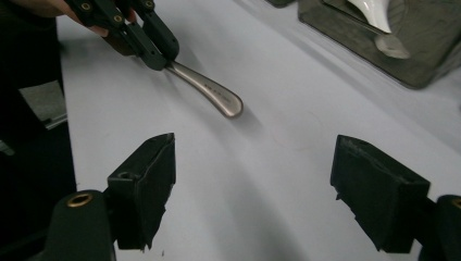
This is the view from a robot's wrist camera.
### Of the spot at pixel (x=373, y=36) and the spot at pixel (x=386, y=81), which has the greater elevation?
the spot at pixel (x=373, y=36)

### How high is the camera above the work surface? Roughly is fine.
152 millimetres

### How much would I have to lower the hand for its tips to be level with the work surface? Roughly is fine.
57 millimetres

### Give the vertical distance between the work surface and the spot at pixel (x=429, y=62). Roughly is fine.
26 millimetres

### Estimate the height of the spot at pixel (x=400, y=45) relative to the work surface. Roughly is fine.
28 millimetres

